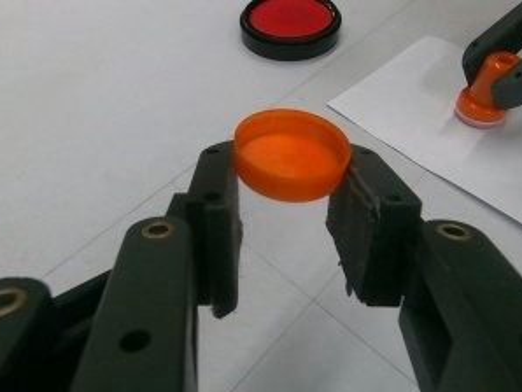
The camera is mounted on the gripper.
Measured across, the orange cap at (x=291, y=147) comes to 3cm.
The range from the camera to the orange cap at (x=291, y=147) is 11cm.
